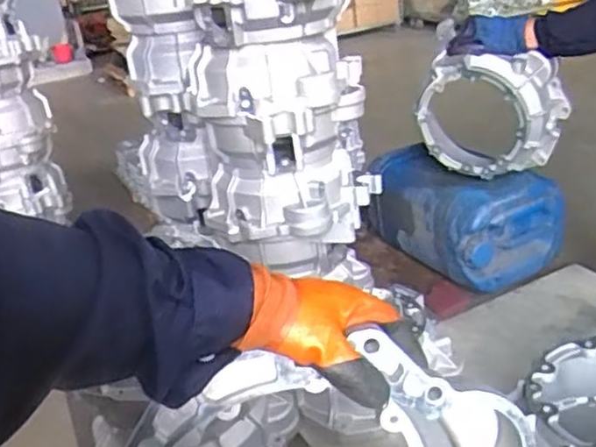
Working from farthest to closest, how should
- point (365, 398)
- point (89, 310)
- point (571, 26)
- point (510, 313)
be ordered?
point (510, 313)
point (571, 26)
point (365, 398)
point (89, 310)

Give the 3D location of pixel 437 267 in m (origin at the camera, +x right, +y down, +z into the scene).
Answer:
(0.341, 0.108, 1.675)

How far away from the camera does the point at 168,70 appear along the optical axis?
1.60m

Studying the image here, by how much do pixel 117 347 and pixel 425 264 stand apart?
1.38 metres

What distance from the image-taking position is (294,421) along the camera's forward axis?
1.25 m

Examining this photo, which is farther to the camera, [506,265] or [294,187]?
[506,265]

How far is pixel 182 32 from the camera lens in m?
1.55

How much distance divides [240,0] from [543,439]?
0.89 meters

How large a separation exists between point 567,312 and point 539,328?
0.260ft

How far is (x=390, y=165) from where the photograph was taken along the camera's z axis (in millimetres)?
1770

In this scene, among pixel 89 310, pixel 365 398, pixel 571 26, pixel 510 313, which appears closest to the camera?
pixel 89 310

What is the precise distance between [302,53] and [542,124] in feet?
1.78

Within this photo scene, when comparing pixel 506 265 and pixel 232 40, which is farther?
pixel 506 265

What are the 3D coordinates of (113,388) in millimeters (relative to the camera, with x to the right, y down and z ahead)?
(-257, 230, 963)

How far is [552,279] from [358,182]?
49.7 cm

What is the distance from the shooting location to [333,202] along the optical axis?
1430 millimetres

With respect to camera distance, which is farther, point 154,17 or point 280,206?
point 154,17

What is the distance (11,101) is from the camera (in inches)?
86.62

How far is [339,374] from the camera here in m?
0.48

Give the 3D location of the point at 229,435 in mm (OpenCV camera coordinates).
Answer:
(-112, 345, 1126)

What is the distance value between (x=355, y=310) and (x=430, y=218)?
112.8 centimetres

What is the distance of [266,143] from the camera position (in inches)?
51.48

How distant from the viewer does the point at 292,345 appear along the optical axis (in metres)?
0.48
